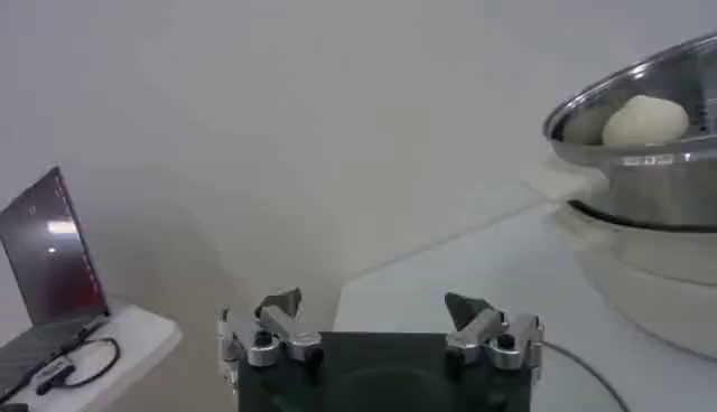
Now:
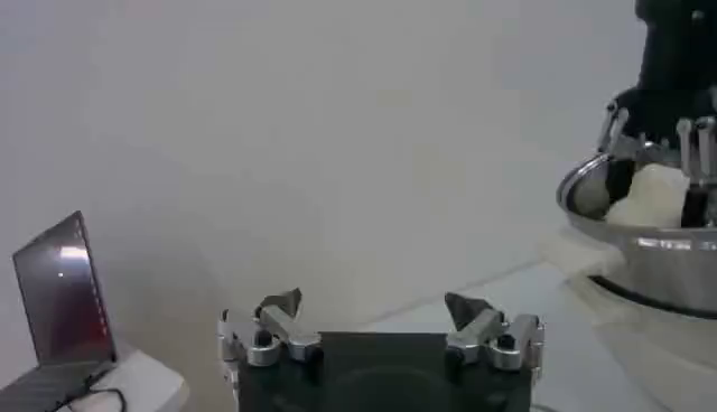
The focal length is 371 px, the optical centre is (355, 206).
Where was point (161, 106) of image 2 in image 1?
[135, 57]
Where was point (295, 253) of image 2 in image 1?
[283, 207]
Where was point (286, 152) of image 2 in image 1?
[269, 102]
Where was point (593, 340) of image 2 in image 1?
[576, 274]
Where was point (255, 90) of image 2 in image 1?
[233, 36]
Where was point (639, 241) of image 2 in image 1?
[623, 161]
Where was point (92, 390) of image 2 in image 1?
[86, 341]
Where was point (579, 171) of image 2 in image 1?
[568, 105]
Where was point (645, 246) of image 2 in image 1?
[629, 166]
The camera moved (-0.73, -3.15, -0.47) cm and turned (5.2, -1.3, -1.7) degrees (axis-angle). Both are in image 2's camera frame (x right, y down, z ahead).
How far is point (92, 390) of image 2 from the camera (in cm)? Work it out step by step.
In image 1: (86, 341)
Lens distortion: small
Without the rotation = (86, 341) rotated by (-5.2, 1.3, 1.7) degrees = (85, 370)
Disparity in y = 370 - 390 = -20 px
Pixels from centre = 370 - 206 = 164 px
Depth = (focal length * move down - pixels from centre * move ahead) / disparity = (371 * (-3.15) - 164 * (-0.47)) / (-20) = (-1168.65 - (-77.08)) / (-20) = -1091.57 / (-20) = 54.6 cm
